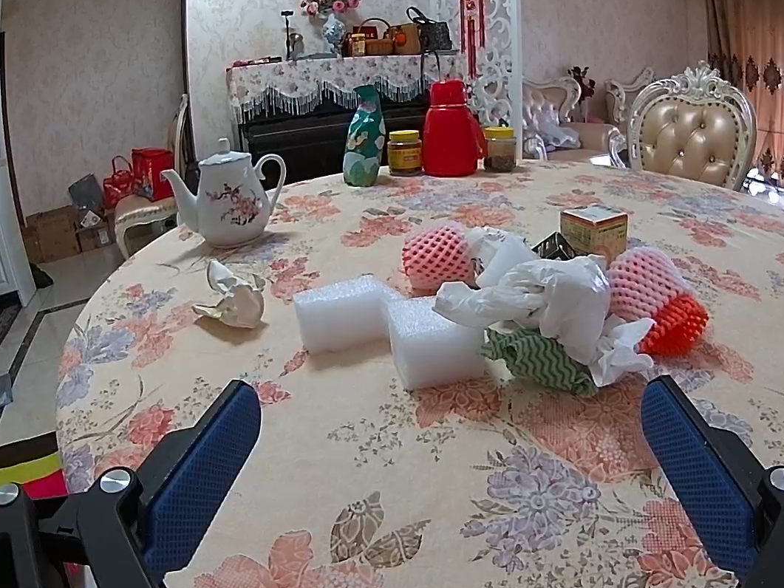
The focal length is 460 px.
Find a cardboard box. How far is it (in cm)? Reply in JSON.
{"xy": [598, 230], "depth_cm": 42.2}
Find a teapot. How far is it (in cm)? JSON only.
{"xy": [229, 210], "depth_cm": 63.2}
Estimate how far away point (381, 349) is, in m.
0.40
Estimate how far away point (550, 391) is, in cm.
33.6
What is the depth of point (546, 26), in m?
3.74
